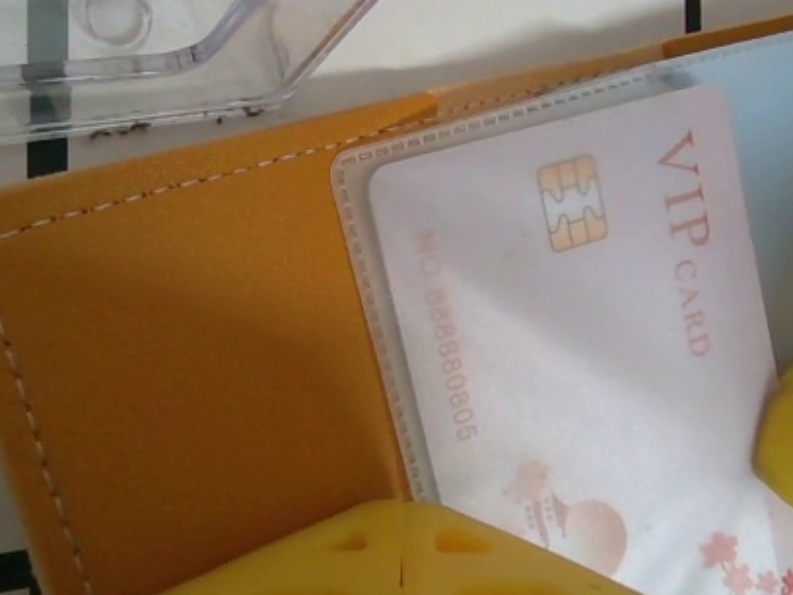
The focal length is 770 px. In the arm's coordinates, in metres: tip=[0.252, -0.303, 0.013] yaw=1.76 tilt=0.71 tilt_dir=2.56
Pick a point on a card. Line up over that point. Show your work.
Card: pixel (589, 354)
Spot straight below the gripper: (377, 527)
Offset right in the picture ≈ 0.023 m
Offset up in the picture ≈ 0.022 m
Picture right, in the arm's axes = (cos(yaw), sin(yaw)) = (cos(1.76), sin(1.76)) = (-0.188, 0.982)
Picture up, in the arm's axes = (-sin(yaw), cos(yaw)) = (-0.982, -0.188)
Move = offset right * picture right + offset up * picture up = 0.023 * (-0.188, 0.982) + 0.022 * (-0.982, -0.188) = (-0.026, 0.018) m
Target = tip + move = (0.252, -0.303) + (-0.026, 0.018) = (0.226, -0.285) m
Distance to move = sqrt((-0.026)^2 + 0.018^2) = 0.032 m
Lined up to begin with (within 0.02 m)? 0.032 >= 0.02, so no
